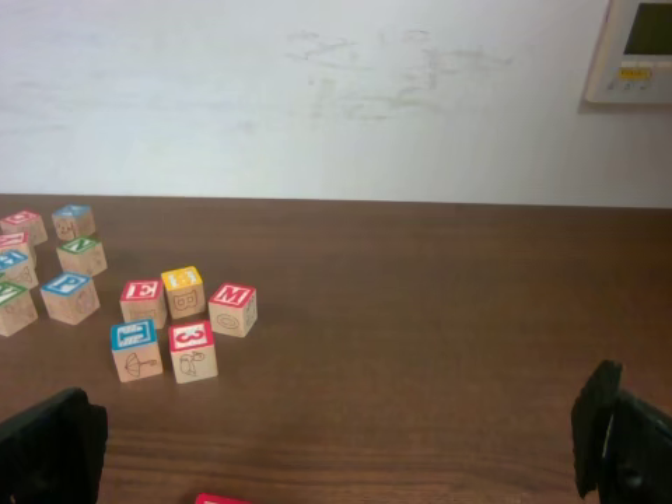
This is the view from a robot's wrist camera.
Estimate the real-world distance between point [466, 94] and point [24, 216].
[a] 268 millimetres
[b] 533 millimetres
b

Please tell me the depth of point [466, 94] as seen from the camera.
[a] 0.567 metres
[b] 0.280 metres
a

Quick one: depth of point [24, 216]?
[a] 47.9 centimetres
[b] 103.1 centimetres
a

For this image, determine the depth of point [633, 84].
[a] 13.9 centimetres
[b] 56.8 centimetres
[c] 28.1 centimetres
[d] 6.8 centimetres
b

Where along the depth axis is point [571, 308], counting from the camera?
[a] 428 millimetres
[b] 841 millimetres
a

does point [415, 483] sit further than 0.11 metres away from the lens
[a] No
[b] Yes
b

